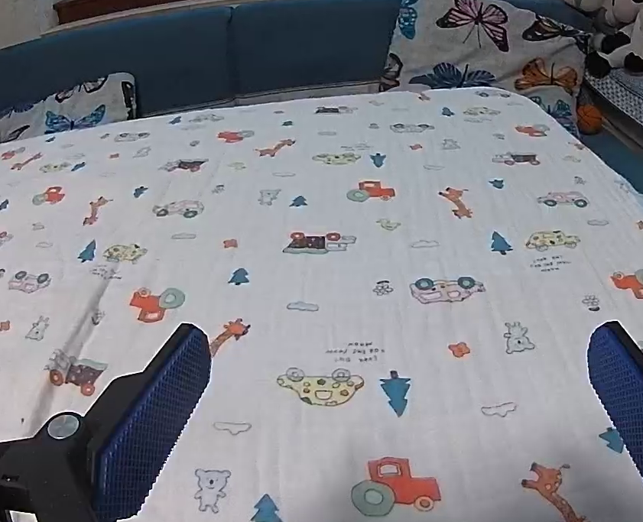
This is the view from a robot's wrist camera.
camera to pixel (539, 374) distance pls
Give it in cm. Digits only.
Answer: 26.5
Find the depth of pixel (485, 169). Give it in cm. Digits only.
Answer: 46.1
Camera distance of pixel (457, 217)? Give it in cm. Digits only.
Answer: 40.0
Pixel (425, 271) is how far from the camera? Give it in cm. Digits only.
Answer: 34.8
